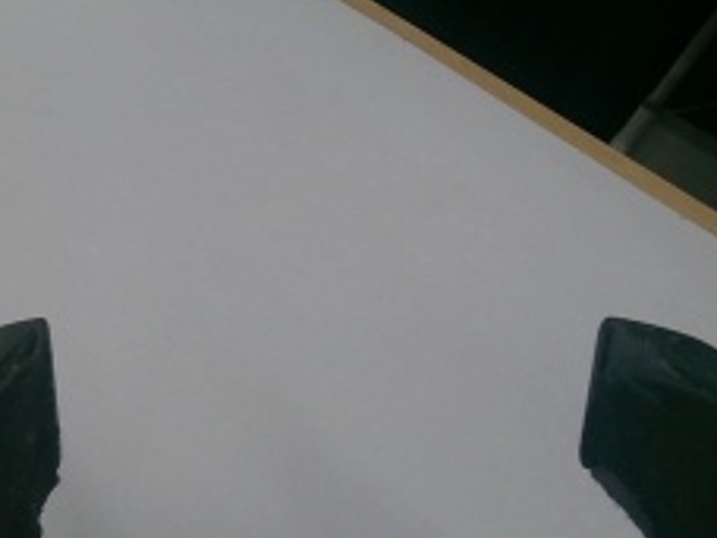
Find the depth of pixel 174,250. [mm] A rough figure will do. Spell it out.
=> two hundred twenty-five millimetres
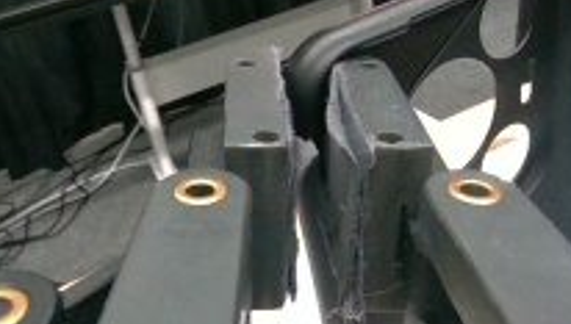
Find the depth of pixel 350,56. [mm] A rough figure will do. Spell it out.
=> one hundred twenty-three millimetres
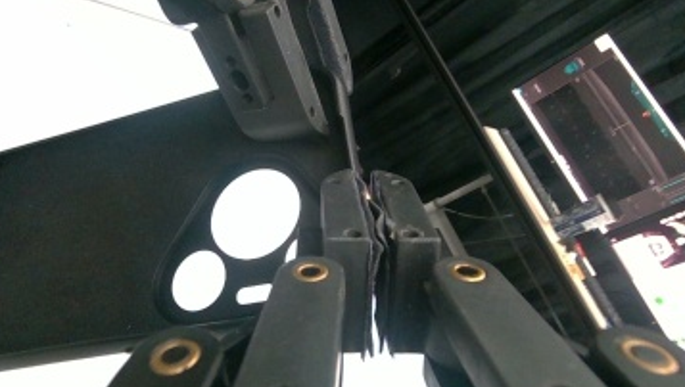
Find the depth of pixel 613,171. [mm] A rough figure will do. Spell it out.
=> one thousand four hundred fifty-eight millimetres
